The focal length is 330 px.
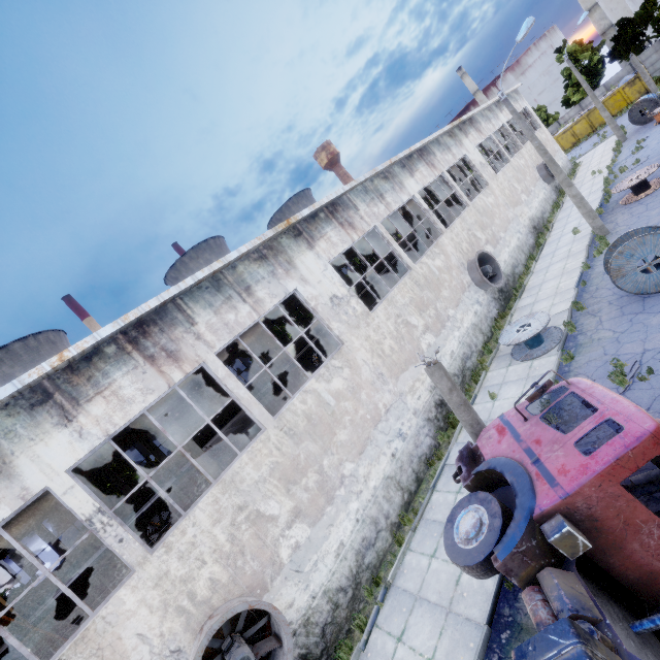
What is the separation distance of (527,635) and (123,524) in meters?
8.49

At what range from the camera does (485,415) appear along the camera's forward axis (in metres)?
12.1

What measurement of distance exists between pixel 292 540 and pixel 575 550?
676 cm

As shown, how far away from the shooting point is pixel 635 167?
21.5 m

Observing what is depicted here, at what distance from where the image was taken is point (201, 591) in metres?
7.55

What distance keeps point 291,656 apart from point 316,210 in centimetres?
1337

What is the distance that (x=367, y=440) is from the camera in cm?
1104

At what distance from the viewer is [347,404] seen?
36.4 ft

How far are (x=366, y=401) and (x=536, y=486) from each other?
22.5 feet

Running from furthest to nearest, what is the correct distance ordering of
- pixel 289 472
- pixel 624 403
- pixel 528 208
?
pixel 528 208, pixel 289 472, pixel 624 403

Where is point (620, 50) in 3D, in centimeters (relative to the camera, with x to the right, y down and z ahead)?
(3851, -3715, 4378)

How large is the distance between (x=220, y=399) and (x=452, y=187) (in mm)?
22712

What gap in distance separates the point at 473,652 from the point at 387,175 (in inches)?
687

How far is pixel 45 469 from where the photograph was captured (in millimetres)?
6930

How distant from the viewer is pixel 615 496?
4.39 m

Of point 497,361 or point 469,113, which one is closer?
point 497,361

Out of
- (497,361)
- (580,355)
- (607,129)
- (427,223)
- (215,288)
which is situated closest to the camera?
(215,288)

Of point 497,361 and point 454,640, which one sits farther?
point 497,361

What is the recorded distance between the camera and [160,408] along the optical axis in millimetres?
10891

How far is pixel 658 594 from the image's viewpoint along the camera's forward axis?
15.4ft

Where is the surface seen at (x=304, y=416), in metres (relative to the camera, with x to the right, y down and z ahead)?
(-0.78, 2.66, 10.21)

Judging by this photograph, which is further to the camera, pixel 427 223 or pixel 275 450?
pixel 427 223

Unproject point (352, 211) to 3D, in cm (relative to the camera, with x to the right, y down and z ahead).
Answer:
(97, -517, 1446)
